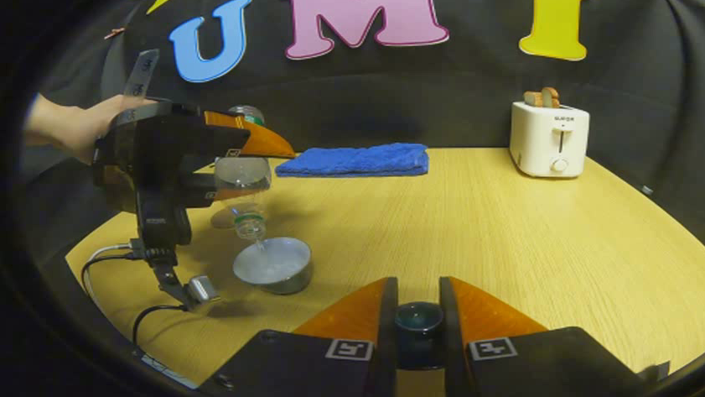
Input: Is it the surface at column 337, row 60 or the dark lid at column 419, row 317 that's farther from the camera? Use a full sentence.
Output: Measured from the camera, the farther of the surface at column 337, row 60 and the dark lid at column 419, row 317 is the surface at column 337, row 60.
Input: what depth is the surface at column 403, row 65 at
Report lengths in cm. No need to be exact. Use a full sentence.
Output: From where the picture was taken, the surface at column 403, row 65 is about 54 cm away.
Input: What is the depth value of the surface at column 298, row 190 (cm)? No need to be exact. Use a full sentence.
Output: From the viewpoint of this photo, the surface at column 298, row 190 is 57 cm away.
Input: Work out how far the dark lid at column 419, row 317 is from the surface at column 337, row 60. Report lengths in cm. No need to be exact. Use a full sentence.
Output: The segment joining the dark lid at column 419, row 317 and the surface at column 337, row 60 has a length of 64 cm.
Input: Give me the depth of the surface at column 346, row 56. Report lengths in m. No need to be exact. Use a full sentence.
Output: Looking through the camera, the surface at column 346, row 56 is about 0.56 m away.
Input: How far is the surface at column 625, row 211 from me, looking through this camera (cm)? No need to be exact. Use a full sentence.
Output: In camera coordinates, the surface at column 625, row 211 has a depth of 27 cm.
